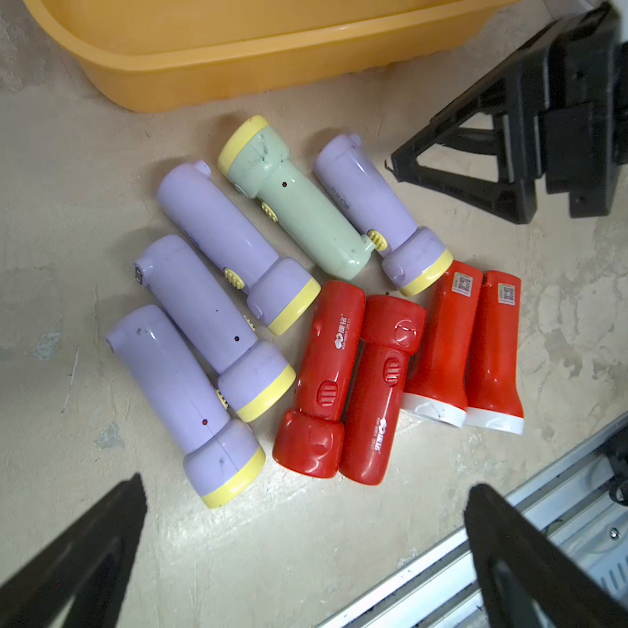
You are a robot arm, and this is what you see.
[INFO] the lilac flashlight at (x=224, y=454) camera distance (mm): 205
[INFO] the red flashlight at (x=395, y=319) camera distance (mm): 240
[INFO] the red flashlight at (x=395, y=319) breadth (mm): 34
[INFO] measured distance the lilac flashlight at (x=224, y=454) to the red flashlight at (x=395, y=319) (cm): 13.4
